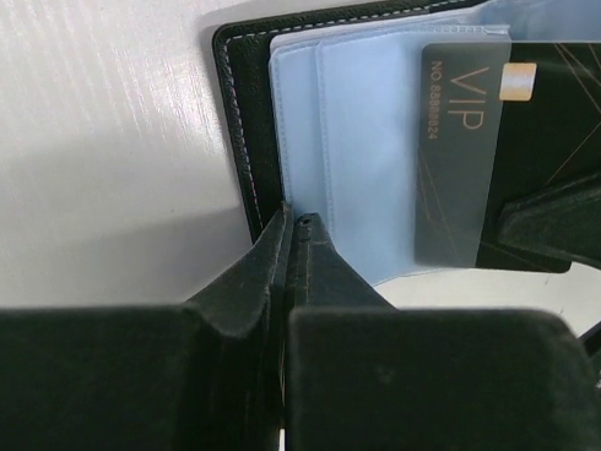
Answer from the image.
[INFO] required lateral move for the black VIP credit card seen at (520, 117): Right.
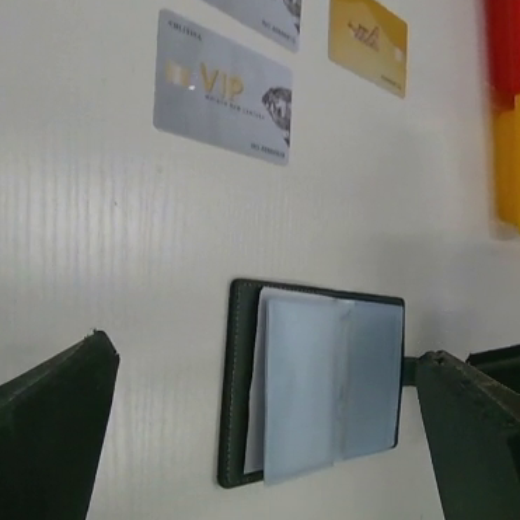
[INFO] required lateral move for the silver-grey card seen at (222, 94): Left.
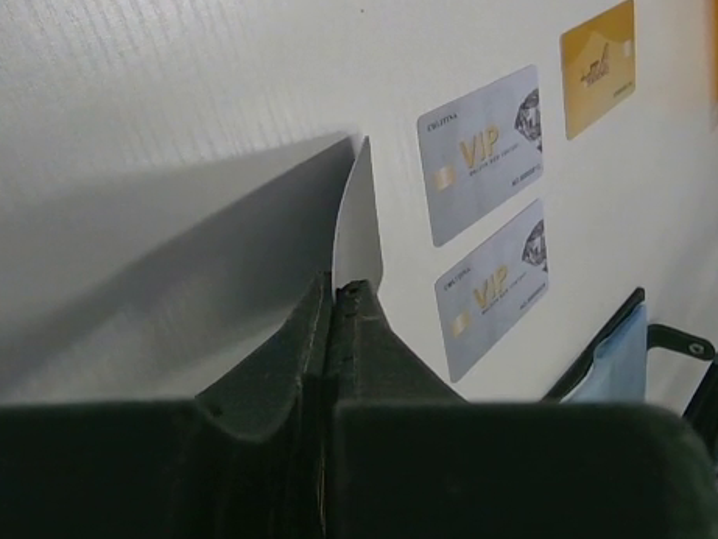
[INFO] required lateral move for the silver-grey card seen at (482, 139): Right.
